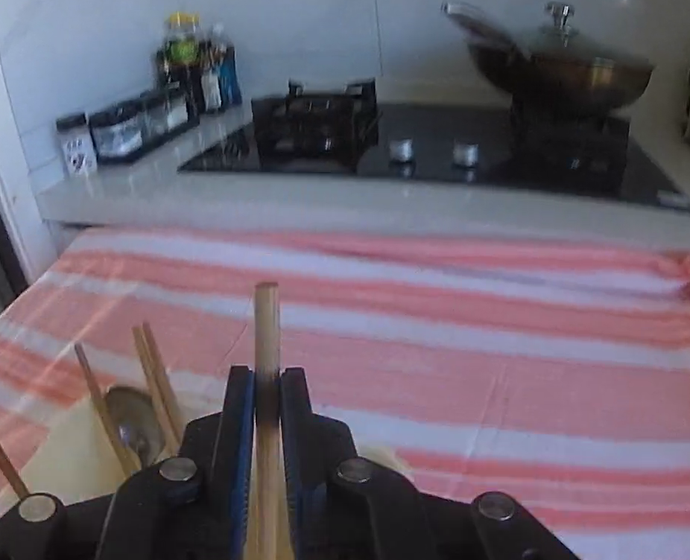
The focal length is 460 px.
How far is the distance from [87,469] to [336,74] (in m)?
0.98

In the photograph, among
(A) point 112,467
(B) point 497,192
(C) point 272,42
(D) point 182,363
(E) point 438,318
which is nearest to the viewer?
(A) point 112,467

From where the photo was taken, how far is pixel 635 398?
1.056 ft

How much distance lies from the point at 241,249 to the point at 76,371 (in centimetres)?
22.8

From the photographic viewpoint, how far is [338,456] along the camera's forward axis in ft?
0.29

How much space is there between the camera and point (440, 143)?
2.220 ft

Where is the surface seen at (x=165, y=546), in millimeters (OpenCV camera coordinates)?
(-27, 44, 60)

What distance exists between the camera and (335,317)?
1.414ft

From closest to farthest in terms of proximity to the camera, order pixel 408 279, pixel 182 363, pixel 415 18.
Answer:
pixel 182 363 → pixel 408 279 → pixel 415 18

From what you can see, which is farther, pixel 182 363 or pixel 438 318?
pixel 438 318

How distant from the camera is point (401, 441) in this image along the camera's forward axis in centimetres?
31.5

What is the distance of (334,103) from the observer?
2.417ft

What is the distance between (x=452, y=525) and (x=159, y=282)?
48.2 centimetres

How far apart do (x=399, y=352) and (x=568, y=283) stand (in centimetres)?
20.0

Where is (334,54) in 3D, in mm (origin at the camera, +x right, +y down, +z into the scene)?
(-9, -508, 951)

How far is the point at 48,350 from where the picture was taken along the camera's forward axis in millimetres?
397

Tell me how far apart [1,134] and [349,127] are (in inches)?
22.29

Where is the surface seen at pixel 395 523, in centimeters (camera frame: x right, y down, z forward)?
(1.0, 4.0, 6.8)

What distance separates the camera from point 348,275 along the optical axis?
475mm

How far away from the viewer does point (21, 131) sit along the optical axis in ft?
1.90

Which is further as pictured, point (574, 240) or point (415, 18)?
point (415, 18)

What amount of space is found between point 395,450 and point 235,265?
0.953 ft

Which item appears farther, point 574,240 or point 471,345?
point 574,240
